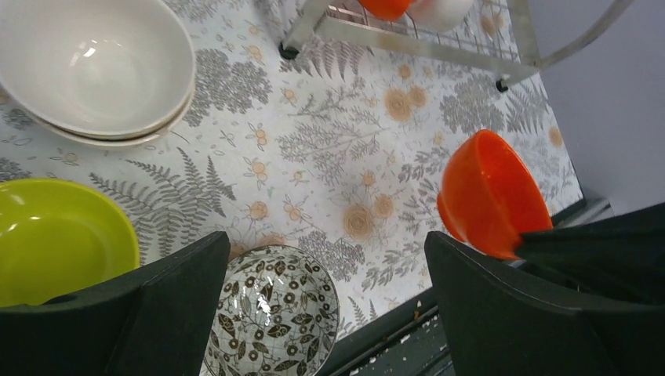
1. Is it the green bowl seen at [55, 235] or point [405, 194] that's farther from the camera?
point [405, 194]
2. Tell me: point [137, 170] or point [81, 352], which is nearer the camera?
point [81, 352]
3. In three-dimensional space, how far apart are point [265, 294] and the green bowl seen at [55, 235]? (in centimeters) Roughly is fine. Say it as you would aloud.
seventeen centimetres
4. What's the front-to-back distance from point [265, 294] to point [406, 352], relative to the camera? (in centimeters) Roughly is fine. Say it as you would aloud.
seven centimetres
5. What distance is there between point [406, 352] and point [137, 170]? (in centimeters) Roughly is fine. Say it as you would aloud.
thirty-four centimetres
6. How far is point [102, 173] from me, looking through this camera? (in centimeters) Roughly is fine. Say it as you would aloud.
twenty-eight centimetres
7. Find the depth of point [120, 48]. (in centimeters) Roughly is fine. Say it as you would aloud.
twenty-seven centimetres
